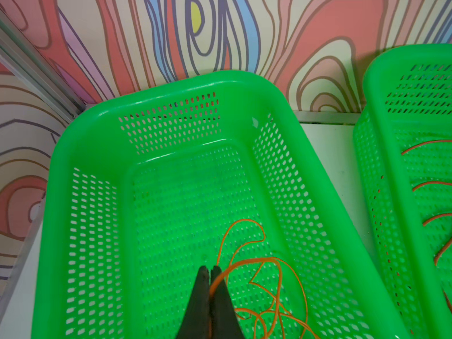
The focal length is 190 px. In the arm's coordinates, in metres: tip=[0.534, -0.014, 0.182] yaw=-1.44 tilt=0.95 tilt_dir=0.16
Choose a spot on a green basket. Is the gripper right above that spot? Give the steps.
Green basket: pixel (421, 81)
Spot straight below the gripper: (213, 277)
Error right in the picture ≈ 0.278 m
Error up in the picture ≈ 0.212 m
Picture right, in the arm's axes = (cos(yaw), sin(yaw)) = (cos(-1.44), sin(-1.44)) = (0.130, -0.991)
Picture up, in the arm's axes = (-sin(yaw), cos(yaw)) = (0.991, 0.130)
Move = error right × picture right + error up × picture up = 0.278 × (0.130, -0.991) + 0.212 × (0.991, 0.130) = (0.246, -0.248) m
New position = tip + move = (0.534, -0.014) + (0.246, -0.248) = (0.780, -0.262) m
Distance to move = √(0.246² + (-0.248)²) = 0.349 m
Lined up (within 0.02 m)? 0.349 ≥ 0.02, so no
